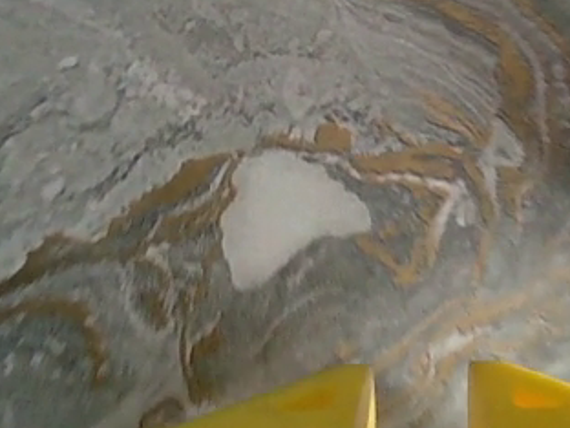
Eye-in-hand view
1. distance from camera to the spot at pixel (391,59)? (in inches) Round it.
Approximately 4 in.
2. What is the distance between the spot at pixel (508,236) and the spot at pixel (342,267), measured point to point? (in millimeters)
29 mm or so.
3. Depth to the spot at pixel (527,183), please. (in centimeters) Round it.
The depth is 11 cm.
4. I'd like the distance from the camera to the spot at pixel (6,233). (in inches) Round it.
Depth: 4 in.
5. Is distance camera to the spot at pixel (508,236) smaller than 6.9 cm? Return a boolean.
False
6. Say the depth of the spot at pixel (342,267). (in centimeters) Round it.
11 cm from the camera.
